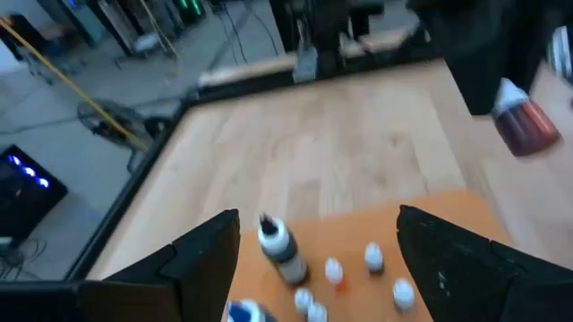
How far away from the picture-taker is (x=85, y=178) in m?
2.253

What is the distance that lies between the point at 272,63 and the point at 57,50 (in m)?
6.025

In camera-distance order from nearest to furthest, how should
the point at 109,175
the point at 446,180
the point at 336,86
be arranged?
the point at 446,180, the point at 336,86, the point at 109,175

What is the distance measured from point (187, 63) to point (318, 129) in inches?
133.62

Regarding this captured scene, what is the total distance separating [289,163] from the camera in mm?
480

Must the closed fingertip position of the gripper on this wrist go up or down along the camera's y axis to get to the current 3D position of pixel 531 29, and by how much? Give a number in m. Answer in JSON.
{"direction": "up", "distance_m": 0.089}

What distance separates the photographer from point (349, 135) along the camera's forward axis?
487mm

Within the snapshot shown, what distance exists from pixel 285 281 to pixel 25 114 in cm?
501.8

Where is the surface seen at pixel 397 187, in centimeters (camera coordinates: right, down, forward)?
(14.4, 3.1, 38.7)

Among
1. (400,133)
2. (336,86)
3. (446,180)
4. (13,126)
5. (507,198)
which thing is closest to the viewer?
(507,198)

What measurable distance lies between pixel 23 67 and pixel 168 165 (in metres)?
6.600

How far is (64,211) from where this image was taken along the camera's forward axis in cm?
202.0

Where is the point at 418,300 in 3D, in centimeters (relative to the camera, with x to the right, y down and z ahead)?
(12.8, 13.6, 28.5)

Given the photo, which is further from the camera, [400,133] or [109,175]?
[109,175]

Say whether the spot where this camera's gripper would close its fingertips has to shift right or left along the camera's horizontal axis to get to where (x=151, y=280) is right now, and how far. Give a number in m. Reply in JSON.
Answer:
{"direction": "left", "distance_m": 0.038}

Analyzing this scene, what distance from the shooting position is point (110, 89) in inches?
140.09

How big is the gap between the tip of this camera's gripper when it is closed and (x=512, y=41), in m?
0.148

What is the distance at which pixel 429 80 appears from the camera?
53.1 centimetres

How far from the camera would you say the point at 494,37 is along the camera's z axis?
143mm

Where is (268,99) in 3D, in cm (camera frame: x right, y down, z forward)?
(-4.6, -14.3, 64.6)

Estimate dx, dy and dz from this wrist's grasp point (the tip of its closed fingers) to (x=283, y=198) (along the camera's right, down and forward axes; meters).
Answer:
(-0.018, 0.032, 0.321)

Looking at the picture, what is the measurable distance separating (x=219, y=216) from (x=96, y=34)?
6.107 metres

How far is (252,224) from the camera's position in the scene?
41.2 cm

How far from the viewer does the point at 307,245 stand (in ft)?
1.135

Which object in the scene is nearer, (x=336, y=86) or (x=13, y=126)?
(x=336, y=86)

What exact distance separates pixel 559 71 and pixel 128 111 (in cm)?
207.6

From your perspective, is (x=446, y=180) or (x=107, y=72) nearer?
(x=446, y=180)
